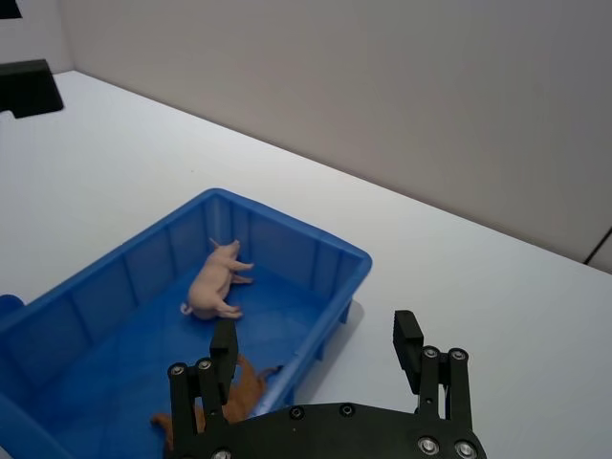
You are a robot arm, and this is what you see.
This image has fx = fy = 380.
Operator: Depth to pixel [131, 184], please.
Robot: 50.8 centimetres.
Operator: Please tell me the depth of pixel [393, 91] as seen from the camera.
Robot: 48.6 centimetres.
Operator: From where the camera sits, does pixel [546, 28] lie nearer than pixel [387, 187]?
Robot: Yep.
Operator: Checking: how far is pixel [121, 325] from pixel [131, 184]?
Robot: 24.3 centimetres.
Operator: I need to know: is pixel [121, 325] over 40 centimetres from the camera?
Robot: Nope.
Operator: Estimate the camera's range to pixel [354, 32].
Robot: 47.6 centimetres.
Operator: Distance, pixel [393, 91] to pixel [354, 32]?
Robot: 8.8 centimetres.
Operator: If you measured straight from pixel [546, 28] to pixel [114, 193] with a ruler, what would you get?
Robot: 52.7 centimetres.
